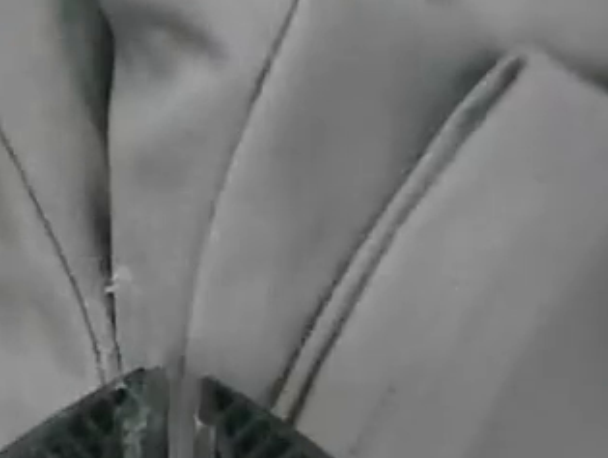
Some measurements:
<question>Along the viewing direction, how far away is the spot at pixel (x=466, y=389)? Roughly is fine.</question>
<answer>I'd say 0.15 m.</answer>
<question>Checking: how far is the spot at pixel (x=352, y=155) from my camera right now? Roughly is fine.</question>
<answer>Somewhere near 0.14 m.</answer>
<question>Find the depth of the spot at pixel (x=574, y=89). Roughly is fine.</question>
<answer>Roughly 0.14 m.</answer>
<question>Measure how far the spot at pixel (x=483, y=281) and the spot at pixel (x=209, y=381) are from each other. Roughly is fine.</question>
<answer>0.05 m</answer>
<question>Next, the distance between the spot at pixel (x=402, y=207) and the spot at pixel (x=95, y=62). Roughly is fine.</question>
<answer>Around 0.05 m.</answer>
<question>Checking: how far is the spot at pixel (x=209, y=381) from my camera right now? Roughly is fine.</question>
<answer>That's 0.13 m.</answer>
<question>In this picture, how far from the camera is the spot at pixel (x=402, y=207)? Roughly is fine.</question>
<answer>I'd say 0.14 m.</answer>
